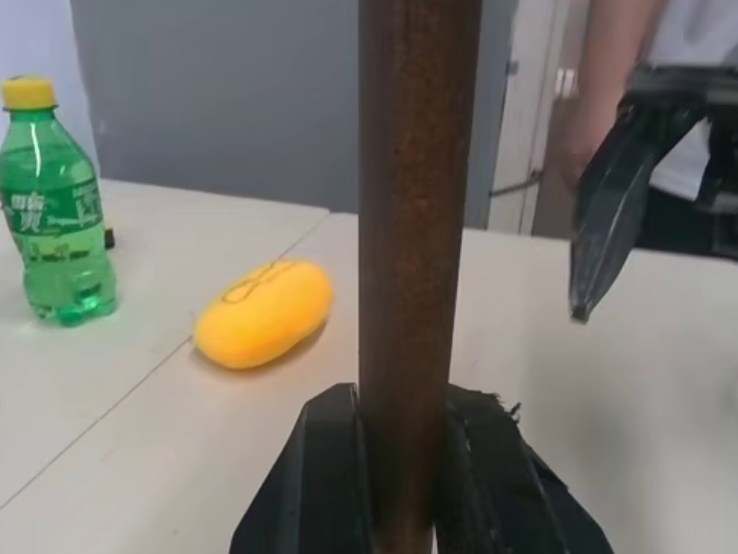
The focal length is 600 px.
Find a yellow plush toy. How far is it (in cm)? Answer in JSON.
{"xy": [277, 305], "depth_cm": 36.8}
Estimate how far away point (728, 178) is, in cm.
16.1
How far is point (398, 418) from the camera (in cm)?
7.9
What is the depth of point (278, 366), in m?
0.382
